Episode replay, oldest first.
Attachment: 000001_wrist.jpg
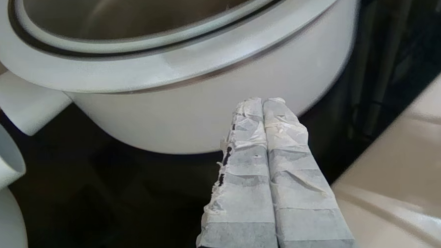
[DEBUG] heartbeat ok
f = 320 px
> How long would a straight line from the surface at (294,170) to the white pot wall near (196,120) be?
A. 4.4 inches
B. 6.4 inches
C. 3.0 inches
B.
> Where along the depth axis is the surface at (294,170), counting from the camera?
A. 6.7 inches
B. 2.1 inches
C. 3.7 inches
C.
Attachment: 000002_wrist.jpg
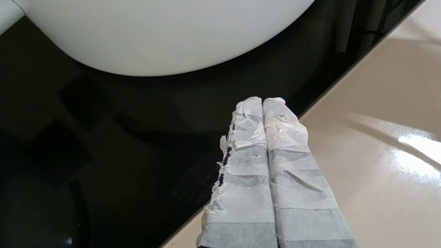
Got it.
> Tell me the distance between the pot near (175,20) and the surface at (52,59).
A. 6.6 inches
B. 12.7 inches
A.
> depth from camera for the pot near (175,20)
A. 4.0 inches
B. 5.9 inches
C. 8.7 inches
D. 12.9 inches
C.
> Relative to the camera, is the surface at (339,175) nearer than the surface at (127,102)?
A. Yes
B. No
A.
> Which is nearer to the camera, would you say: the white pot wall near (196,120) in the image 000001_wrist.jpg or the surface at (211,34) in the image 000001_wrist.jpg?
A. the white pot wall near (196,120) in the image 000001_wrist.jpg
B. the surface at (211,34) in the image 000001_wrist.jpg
B.
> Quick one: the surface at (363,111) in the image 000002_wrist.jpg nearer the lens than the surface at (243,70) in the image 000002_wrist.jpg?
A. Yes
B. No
A.
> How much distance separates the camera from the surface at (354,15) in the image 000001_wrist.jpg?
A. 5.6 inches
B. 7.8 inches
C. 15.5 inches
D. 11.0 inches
D.
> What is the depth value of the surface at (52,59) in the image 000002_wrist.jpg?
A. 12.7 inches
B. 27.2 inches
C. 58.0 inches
A.
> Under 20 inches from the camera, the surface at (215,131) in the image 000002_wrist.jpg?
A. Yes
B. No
A.
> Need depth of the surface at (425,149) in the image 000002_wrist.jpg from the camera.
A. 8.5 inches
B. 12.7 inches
A.
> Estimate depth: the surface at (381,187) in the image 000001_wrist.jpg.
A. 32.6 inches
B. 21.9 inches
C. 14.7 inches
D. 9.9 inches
D.
